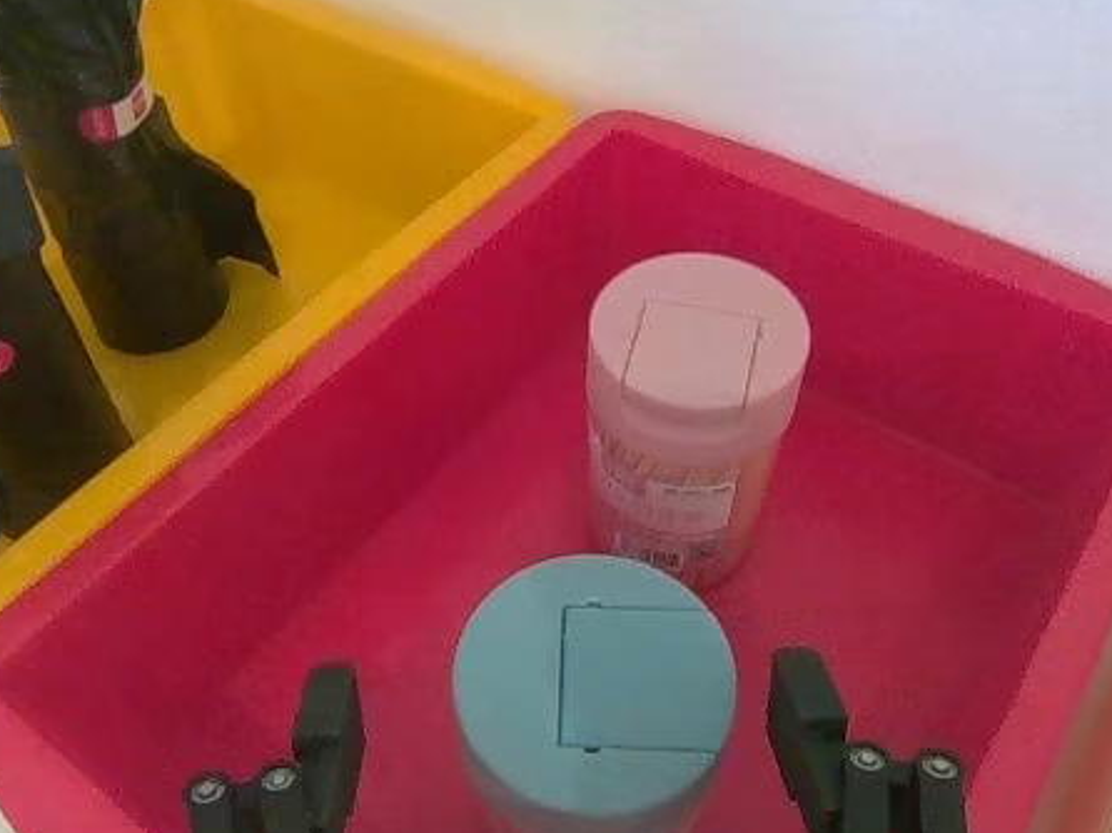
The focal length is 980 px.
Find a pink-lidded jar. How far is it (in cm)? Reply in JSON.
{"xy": [696, 407], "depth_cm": 20.9}
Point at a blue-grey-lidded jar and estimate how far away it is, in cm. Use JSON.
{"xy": [597, 682], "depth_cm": 16.8}
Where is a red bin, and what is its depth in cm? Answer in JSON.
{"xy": [896, 220], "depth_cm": 26.6}
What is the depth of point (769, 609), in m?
0.268
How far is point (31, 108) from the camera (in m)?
0.257
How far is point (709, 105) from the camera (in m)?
0.296
